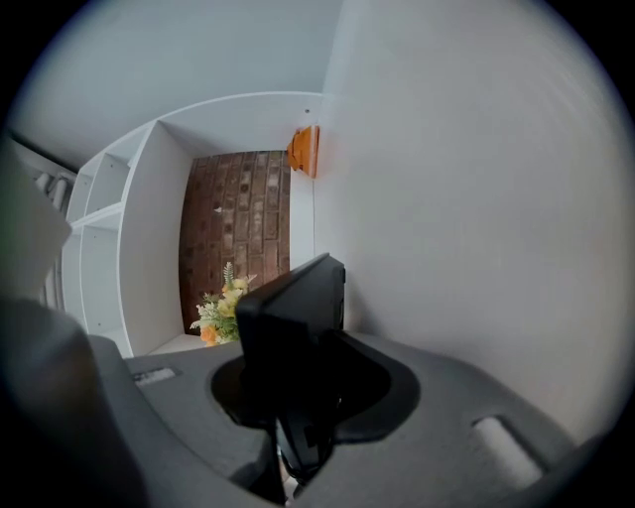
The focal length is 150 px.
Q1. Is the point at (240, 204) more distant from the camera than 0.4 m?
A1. Yes.

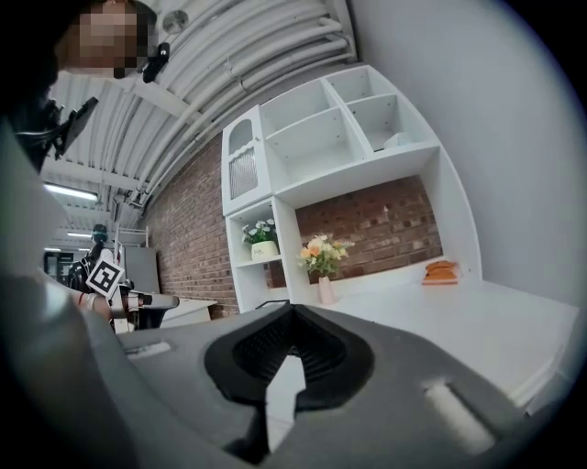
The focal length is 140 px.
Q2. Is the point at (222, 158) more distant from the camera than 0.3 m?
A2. Yes.

